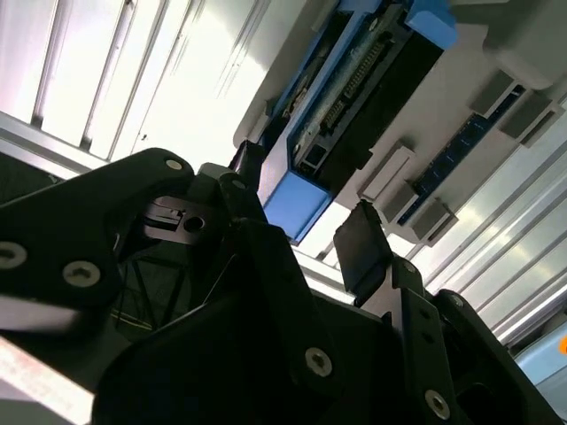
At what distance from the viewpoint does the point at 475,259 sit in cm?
36.3

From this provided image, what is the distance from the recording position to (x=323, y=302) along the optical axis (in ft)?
0.292

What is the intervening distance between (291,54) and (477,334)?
0.735ft

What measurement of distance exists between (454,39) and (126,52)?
23.6 cm

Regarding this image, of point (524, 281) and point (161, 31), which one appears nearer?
point (161, 31)

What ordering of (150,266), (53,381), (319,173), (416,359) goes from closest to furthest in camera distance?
(53,381), (416,359), (319,173), (150,266)

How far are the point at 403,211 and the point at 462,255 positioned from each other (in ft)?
0.378

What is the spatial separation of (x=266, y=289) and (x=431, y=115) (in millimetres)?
255

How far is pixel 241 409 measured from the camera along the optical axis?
5.9 cm

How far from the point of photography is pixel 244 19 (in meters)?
0.249

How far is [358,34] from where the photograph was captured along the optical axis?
0.481 ft

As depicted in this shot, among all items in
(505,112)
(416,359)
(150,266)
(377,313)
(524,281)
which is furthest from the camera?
(150,266)

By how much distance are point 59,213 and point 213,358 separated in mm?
41

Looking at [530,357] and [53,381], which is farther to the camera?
[530,357]

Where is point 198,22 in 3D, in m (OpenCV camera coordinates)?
(-0.060, -0.135, 0.250)

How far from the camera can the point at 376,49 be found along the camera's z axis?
12.1cm

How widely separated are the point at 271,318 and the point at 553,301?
1.499 ft

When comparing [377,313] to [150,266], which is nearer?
[377,313]

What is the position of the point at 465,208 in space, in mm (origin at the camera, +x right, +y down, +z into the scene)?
(174, -2, 332)

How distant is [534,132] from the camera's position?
0.263 metres

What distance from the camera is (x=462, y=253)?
1.178 ft

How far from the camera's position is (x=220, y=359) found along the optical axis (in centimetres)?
6.5

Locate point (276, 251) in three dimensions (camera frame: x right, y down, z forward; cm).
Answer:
(-0.1, 1.0, 8.6)
